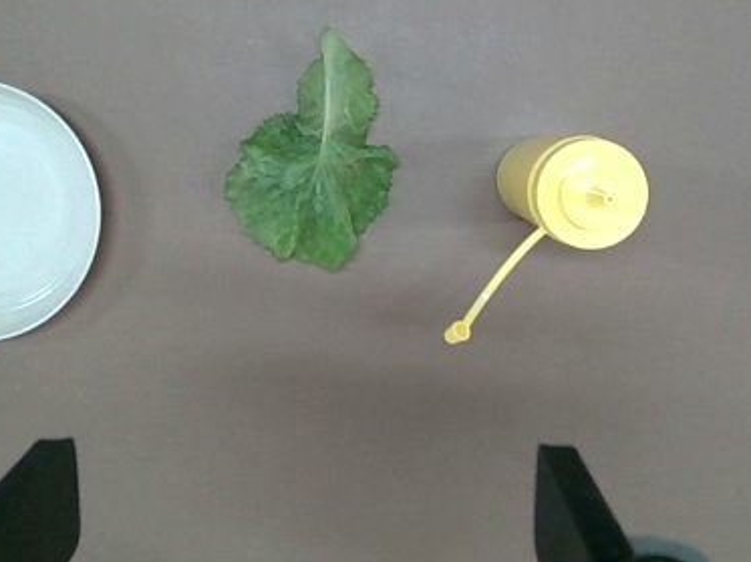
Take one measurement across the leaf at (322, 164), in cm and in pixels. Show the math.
True size: about 14.1 cm
Endpoints: (263, 244), (374, 94)
Size in pixels = sqrt((374 - 263)^2 + (244 - 94)^2) = 187 px
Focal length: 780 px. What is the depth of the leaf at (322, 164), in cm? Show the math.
Distance = focal length * true size / size in pixels = 780 * 14.1 / 187 = 58.8 cm
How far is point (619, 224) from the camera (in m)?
0.431
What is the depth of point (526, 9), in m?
0.586
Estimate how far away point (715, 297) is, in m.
0.592
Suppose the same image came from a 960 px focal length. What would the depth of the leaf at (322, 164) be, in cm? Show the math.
Distance = focal length * true size / size in pixels = 960 * 14.1 / 187 = 72.4 cm
